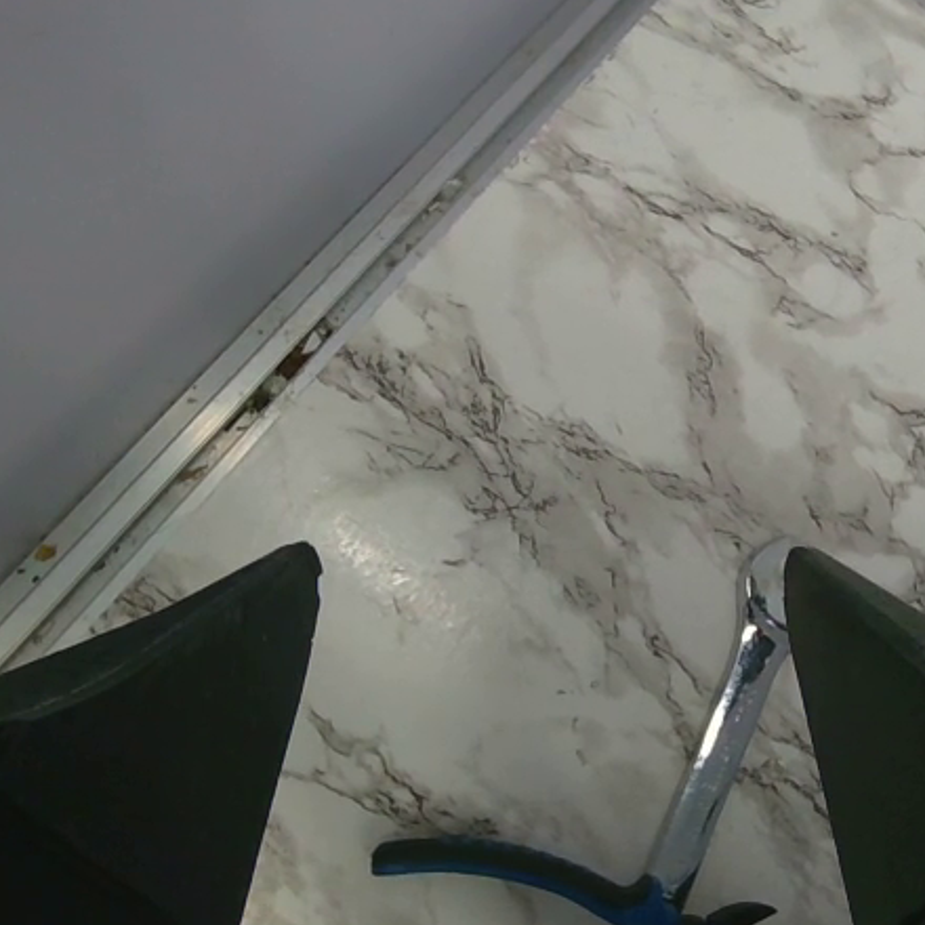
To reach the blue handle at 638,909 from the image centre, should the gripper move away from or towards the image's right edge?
Towards.
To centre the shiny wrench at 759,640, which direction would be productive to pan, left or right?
Right.
